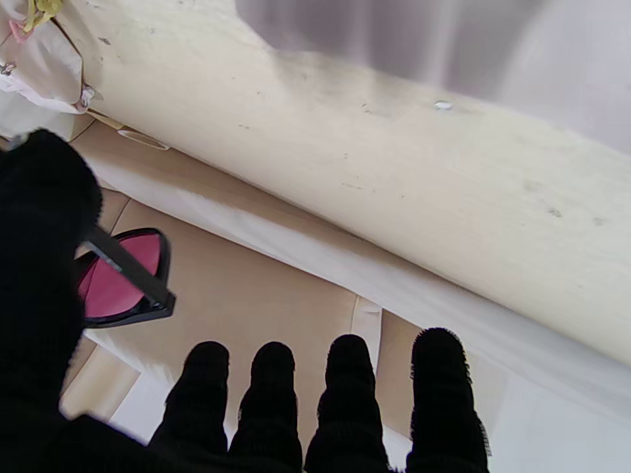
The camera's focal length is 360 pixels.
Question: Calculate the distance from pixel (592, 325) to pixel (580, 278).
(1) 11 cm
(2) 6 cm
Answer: 1

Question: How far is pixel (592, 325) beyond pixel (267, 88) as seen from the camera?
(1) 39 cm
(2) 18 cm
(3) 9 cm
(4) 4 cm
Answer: 3

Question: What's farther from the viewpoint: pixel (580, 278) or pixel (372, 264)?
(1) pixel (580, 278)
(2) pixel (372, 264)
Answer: 2

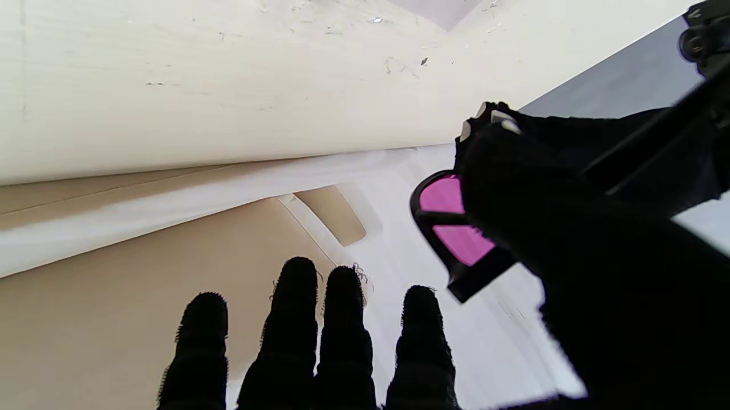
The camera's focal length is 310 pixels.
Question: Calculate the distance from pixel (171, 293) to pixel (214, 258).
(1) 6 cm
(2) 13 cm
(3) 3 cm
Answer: 1

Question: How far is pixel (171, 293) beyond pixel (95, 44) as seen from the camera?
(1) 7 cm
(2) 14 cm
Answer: 2

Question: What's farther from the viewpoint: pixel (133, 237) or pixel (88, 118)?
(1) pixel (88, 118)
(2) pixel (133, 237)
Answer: 2

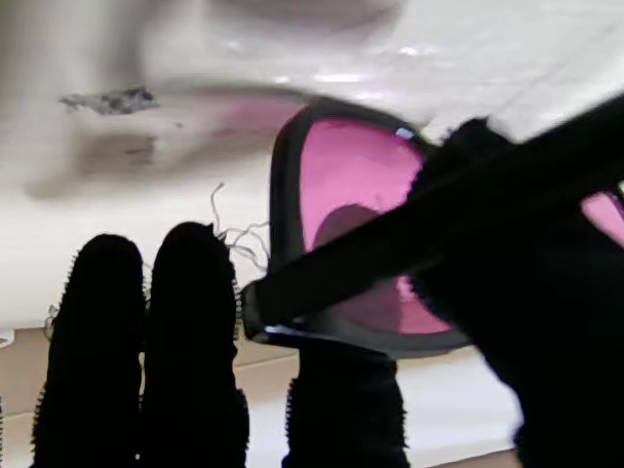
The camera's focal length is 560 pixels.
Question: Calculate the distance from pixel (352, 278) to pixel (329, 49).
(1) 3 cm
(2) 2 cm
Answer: 1

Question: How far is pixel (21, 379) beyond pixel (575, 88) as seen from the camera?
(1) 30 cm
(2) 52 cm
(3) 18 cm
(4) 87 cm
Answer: 3

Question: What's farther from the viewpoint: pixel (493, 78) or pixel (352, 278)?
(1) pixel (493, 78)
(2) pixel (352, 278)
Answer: 1

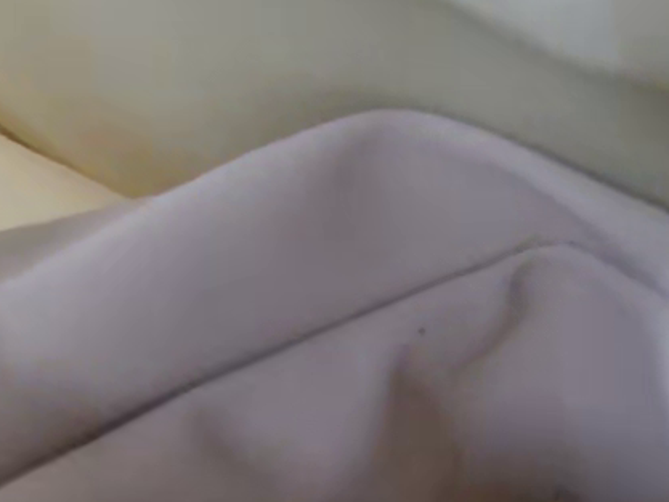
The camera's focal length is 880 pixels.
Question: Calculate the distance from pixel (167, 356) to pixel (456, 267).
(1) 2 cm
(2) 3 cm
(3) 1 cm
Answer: 2

